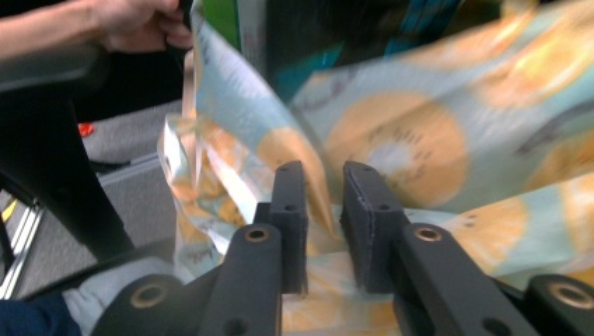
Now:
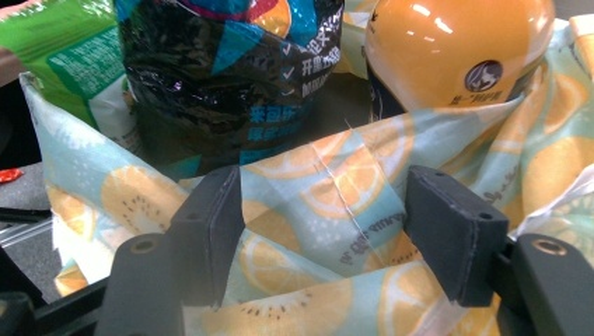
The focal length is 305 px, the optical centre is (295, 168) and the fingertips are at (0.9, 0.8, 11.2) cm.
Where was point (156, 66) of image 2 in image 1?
out of view
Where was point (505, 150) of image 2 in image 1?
out of view
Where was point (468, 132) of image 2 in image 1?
out of view
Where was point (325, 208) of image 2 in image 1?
[495, 98]
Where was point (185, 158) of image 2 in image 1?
[325, 48]
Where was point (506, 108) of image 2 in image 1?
out of view
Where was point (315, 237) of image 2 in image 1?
[483, 132]
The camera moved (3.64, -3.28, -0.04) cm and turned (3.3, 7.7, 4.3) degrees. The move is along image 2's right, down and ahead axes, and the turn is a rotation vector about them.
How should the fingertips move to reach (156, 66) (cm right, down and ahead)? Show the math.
In image 1: out of view, so can't triangulate
Depth ≈ 10.0 cm
Right of the camera = (x − centre x) × depth / focal length = (156 − 295) × 10.0 / 305 = -4.6 cm
Down from the camera = (y − centre y) × depth / focal length = (66 − 168) × 10.0 / 305 = -3.3 cm
Offset = (right, down, depth) − fingertips = (-4.6, -3.3, 10.0) − (0.9, 0.8, 11.2) = (-5.5, -4.1, -1.2) cm
If I closed now, would that point be between the fingertips? no
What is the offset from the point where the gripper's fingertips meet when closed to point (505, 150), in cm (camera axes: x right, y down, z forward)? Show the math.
In image 1: out of view, so can't triangulate
Depth ≈ 9.0 cm
Right of the camera = (x − centre x) × depth / focal length = (505 − 295) × 9.0 / 305 = 6.2 cm
Down from the camera = (y − centre y) × depth / focal length = (150 − 168) × 9.0 / 305 = -0.5 cm
Offset = (right, down, depth) − fingertips = (6.2, -0.5, 9.0) − (0.9, 0.8, 11.2) = (5.3, -1.3, -2.2) cm
If I closed now, would that point be between the fingertips? no
